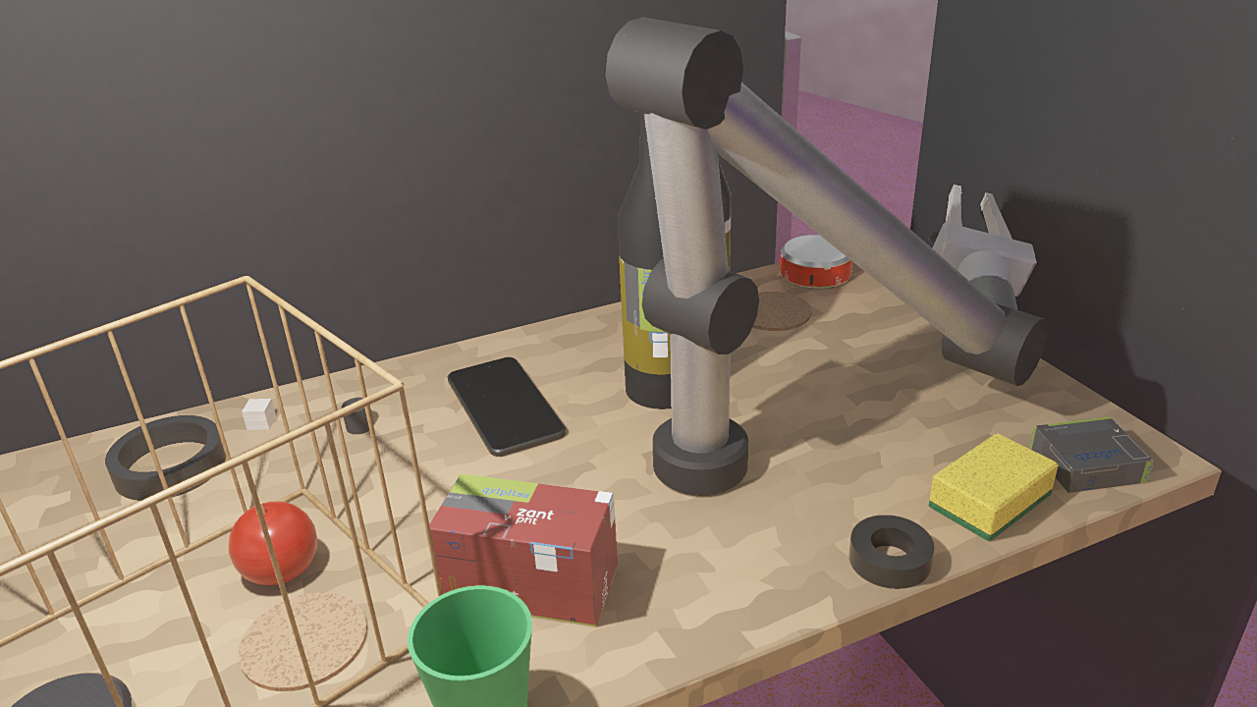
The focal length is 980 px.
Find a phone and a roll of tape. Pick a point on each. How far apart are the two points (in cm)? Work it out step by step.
Phone: pixel (506, 407), depth: about 94.4 cm
Roll of tape: pixel (888, 565), depth: about 72.6 cm
Difference across the image: about 32.9 cm
Depth difference = 94.4 - 72.6 = 21.8 cm
Straight-line distance = sqrt(difference across the image^2 + depth difference^2) = sqrt(32.9^2 + 21.8^2) = 39.5 cm
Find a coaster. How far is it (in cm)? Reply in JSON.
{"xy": [781, 311], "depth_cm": 109.4}
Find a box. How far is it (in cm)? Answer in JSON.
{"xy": [1092, 454], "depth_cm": 82.1}
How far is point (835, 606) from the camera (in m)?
0.718
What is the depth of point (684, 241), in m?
0.717
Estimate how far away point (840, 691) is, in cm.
152.9
